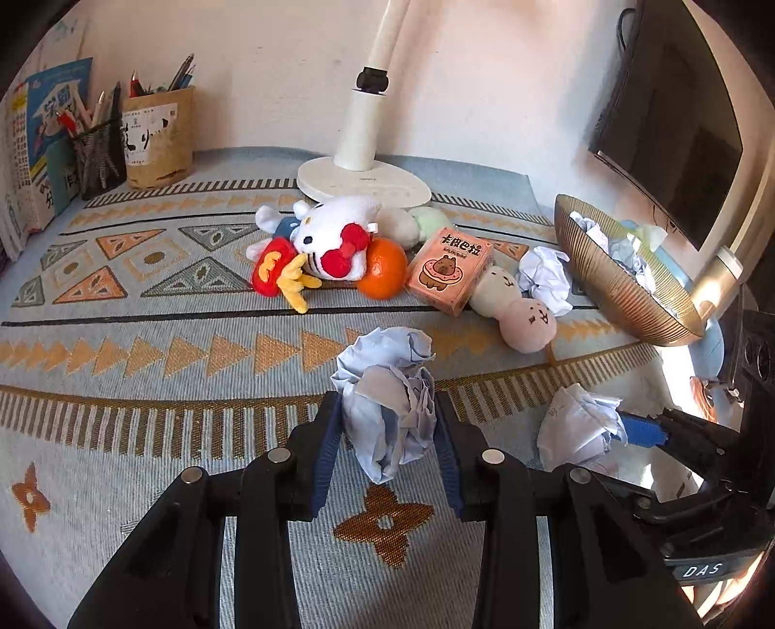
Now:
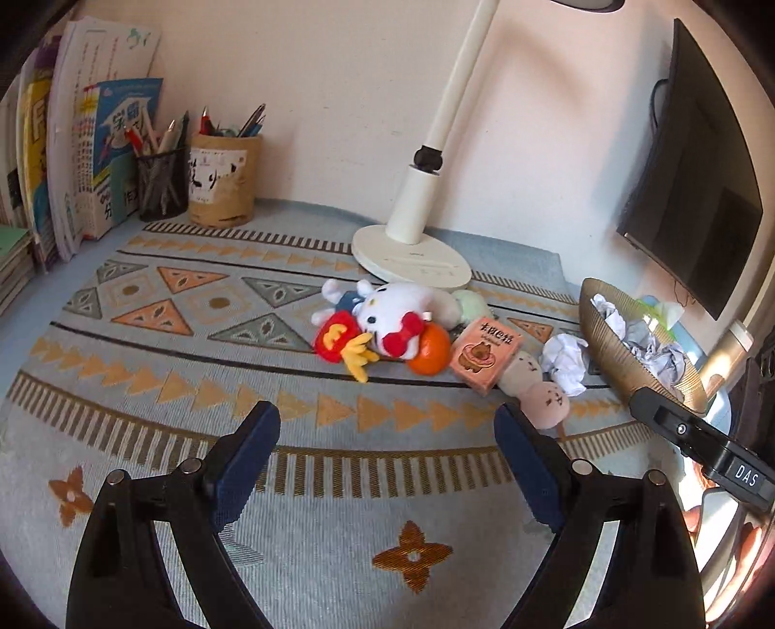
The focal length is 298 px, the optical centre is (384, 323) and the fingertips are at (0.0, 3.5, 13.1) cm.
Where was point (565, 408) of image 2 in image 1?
[552, 327]
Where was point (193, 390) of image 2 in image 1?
[125, 354]
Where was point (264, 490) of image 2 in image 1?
[200, 456]
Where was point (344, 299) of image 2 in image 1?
[281, 226]
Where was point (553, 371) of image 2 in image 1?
[533, 288]
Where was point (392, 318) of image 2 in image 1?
[330, 234]
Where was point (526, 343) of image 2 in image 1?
[499, 258]
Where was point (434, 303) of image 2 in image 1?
[386, 219]
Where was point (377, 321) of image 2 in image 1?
[314, 240]
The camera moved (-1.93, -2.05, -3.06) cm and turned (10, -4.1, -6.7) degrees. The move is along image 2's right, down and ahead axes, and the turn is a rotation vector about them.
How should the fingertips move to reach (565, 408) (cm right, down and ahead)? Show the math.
In image 1: (552, 327)
Lens distortion: too large to triangulate
Depth ~ 20.7 cm
Right of the camera ~ 15.0 cm
Down from the camera ~ 7.1 cm
Offset = (right, down, depth) - fingertips = (15.0, 7.1, 20.7) - (0.0, 3.5, 13.1) = (15.0, 3.6, 7.6) cm
Between the fingers? no
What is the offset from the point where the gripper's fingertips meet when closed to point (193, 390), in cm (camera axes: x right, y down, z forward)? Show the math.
In image 1: (125, 354)
Lens distortion: too large to triangulate
Depth ~ 16.1 cm
Right of the camera ~ -12.4 cm
Down from the camera ~ 4.4 cm
Offset = (right, down, depth) - fingertips = (-12.4, 4.4, 16.1) - (0.0, 3.5, 13.1) = (-12.4, 0.9, 3.0) cm
Between the fingers? no
